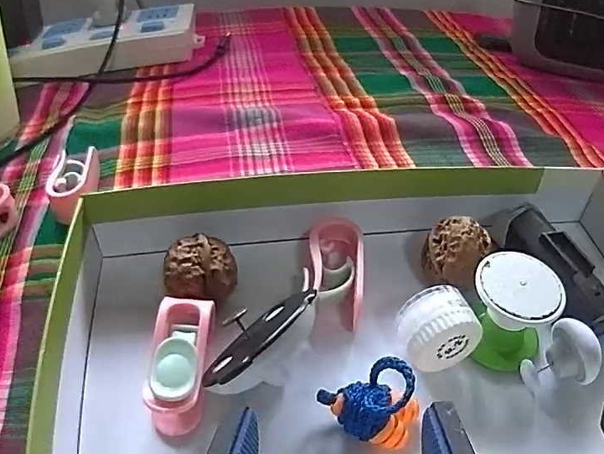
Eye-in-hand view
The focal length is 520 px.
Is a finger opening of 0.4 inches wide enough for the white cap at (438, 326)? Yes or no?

no

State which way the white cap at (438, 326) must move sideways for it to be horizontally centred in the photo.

left

